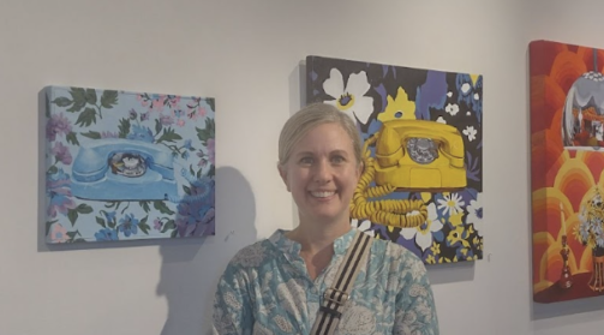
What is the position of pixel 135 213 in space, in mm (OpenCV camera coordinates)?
(-353, 97, 1725)

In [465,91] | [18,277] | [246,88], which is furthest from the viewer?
[465,91]

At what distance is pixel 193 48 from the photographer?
1.83 metres

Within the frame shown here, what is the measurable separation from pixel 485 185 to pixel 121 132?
1132mm

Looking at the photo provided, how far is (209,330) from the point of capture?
1839mm

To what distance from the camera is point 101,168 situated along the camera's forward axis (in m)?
1.68

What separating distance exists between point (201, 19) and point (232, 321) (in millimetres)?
681

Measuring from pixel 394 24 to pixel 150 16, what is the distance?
718 mm

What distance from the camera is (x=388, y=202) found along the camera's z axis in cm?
211

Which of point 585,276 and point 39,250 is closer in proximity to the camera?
point 39,250

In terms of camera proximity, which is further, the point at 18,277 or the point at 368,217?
the point at 368,217

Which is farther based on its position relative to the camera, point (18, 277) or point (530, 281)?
point (530, 281)

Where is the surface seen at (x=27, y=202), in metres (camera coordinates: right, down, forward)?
(-0.54, 0.07, 1.62)

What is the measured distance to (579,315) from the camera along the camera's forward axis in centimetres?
260

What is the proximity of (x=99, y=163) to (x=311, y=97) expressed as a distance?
56 centimetres

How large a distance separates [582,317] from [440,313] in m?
0.66

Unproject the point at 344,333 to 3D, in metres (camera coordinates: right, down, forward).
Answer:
(0.09, 0.34, 1.64)

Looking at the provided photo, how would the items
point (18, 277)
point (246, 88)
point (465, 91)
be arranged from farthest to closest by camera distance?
point (465, 91), point (246, 88), point (18, 277)

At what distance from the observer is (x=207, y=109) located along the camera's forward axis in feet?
5.97

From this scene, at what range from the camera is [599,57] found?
2.62 metres

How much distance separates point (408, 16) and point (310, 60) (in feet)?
1.31

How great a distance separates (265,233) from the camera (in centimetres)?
194

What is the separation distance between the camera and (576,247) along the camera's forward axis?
8.32 feet
